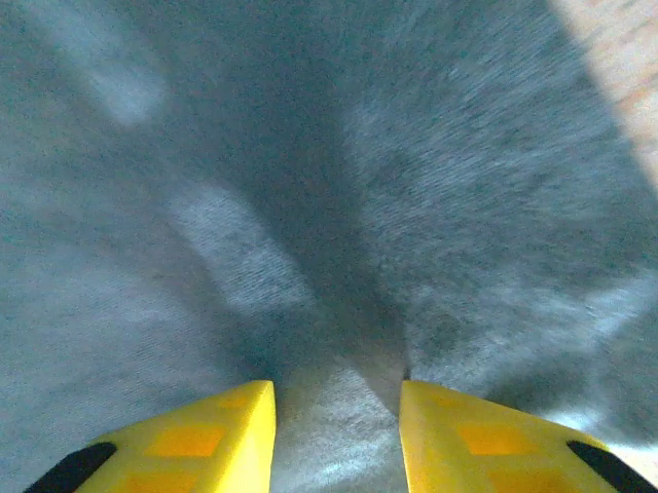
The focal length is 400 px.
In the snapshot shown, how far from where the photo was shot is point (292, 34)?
0.255 feet

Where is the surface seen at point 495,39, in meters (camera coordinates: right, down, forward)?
(0.030, -0.038, 0.072)

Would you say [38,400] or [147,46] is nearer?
[147,46]

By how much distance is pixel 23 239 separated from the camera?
0.100 m

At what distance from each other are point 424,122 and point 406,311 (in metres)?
0.040

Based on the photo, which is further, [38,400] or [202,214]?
[38,400]

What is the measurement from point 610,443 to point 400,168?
7.9 cm

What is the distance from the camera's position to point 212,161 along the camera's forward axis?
8.7 centimetres

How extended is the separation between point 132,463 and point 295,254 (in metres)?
0.049

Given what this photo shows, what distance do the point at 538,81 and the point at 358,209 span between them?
0.134 ft

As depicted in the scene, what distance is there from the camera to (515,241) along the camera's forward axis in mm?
82

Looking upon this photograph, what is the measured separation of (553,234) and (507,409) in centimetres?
3.5

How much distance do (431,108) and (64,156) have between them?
0.270 ft

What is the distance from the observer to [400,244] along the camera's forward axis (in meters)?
0.086

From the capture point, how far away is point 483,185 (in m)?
0.080

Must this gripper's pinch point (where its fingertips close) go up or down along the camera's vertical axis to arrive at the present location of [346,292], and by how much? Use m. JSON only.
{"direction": "up", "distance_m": 0.025}

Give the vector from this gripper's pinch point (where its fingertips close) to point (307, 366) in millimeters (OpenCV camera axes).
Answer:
(-7, -7, 4)

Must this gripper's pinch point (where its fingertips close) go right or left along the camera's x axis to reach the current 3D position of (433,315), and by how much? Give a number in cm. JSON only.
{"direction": "right", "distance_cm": 2.1}

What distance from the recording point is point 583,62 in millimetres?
71

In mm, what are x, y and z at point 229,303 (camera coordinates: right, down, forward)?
(-24, 13, 96)

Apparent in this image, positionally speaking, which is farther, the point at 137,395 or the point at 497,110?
the point at 137,395

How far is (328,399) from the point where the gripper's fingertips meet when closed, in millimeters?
6

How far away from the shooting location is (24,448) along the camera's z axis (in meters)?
0.119

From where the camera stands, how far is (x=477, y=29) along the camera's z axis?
7.3 centimetres

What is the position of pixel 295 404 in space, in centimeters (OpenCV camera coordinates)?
(-0.9, 3.9, 10.1)
